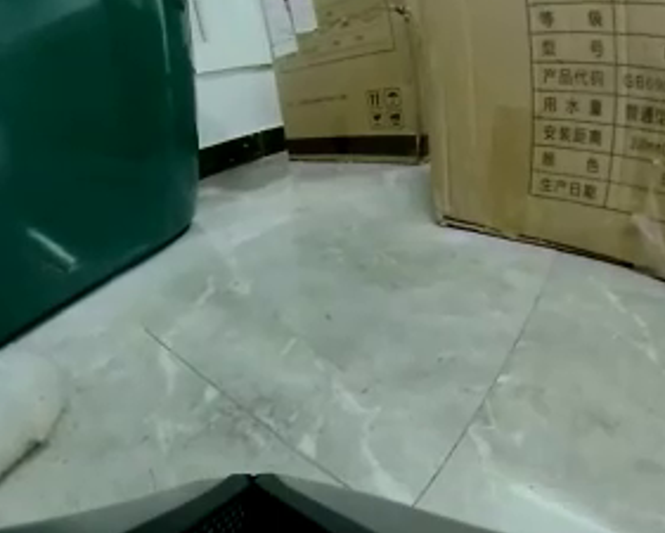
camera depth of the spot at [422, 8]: 38.1 cm
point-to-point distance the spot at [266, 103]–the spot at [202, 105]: 26.4 cm
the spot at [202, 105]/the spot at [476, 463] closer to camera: the spot at [476, 463]
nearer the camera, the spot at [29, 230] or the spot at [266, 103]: the spot at [29, 230]
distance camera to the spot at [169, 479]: 18.8 cm
